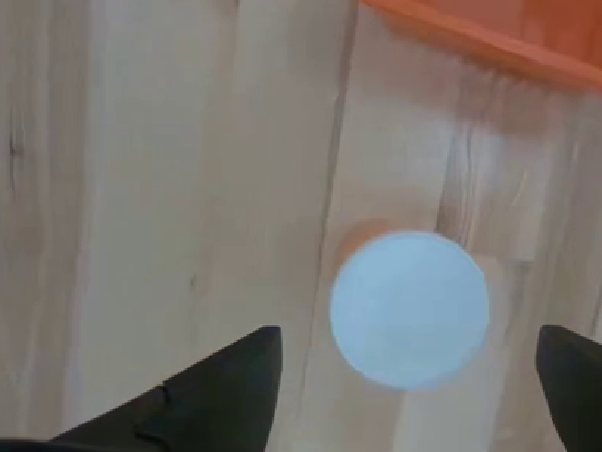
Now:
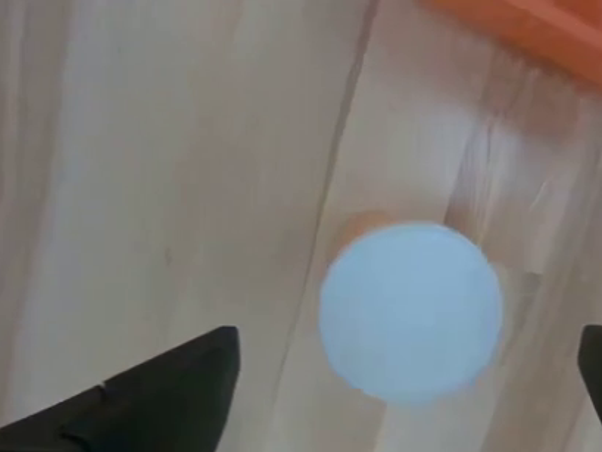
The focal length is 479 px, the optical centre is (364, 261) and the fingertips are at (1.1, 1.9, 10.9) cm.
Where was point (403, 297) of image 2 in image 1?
[402, 296]
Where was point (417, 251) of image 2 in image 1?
[408, 254]
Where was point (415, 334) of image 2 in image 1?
[415, 327]
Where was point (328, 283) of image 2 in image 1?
[337, 289]
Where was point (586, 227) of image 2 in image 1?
[567, 213]
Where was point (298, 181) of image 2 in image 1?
[301, 199]
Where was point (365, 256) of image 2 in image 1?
[367, 265]
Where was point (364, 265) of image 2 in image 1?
[367, 273]
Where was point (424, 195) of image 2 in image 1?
[416, 199]
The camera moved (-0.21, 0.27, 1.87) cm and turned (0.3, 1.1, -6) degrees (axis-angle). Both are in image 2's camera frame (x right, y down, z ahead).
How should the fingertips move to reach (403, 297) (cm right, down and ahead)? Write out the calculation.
Match in image 1: (402, 296)
Lens distortion: small
Without the rotation = (402, 296) rotated by (-0.3, -1.1, 6) degrees = (389, 302)
Parallax in x = 389 - 403 = -14 px
Pixels from centre = 389 - 364 = 25 px
Depth = (focal length * move right - pixels from centre * move ahead) / parallax = (479 * (-0.21) - 25 * 1.87) / (-14) = (-100.59 - 46.75) / (-14) = -147.34 / (-14) = 10.5 cm
Right of the camera = (x - centre x) * depth / focal length = (403 - 364) * 10.5 / 479 = 0.9 cm
Down from the camera = (y - centre y) * depth / focal length = (297 - 261) * 10.5 / 479 = 0.8 cm
From the fingertips = (right, down, depth) - fingertips = (0.9, 0.8, 10.5) - (1.1, 1.9, 10.9) = (-0.2, -1.1, -0.4) cm
Would closing now pinch that exact spot? maybe
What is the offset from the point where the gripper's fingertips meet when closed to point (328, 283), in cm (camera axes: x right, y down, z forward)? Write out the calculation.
Match in image 1: (337, 289)
Lens distortion: small
Without the rotation = (337, 289) rotated by (-0.3, -1.1, 6) degrees = (325, 288)
Parallax in y = 288 - 283 = 5 px, too small to triangulate
Depth by eye: about 11.1 cm
Right of the camera = (x - centre x) * depth / focal length = (328 - 364) * 11.1 / 479 = -0.8 cm
Down from the camera = (y - centre y) * depth / focal length = (283 - 261) * 11.1 / 479 = 0.5 cm
From the fingertips = (right, down, depth) - fingertips = (-0.8, 0.5, 11.1) - (1.1, 1.9, 10.9) = (-1.9, -1.4, 0.2) cm
Would closing now pinch that exact spot? maybe
